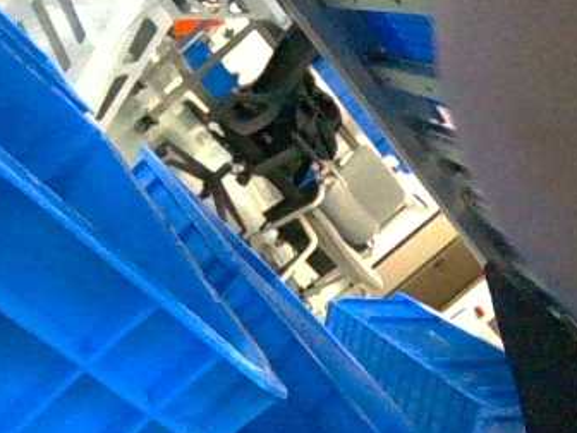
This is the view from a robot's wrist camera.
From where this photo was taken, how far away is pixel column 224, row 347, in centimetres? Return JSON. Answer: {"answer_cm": 20.2}
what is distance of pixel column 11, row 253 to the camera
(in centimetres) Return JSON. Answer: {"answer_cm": 16.6}
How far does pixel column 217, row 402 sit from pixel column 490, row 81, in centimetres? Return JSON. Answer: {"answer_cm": 15.4}
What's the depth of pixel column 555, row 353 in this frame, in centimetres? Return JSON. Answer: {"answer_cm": 8.6}
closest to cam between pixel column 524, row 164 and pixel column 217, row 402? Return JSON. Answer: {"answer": "pixel column 524, row 164"}
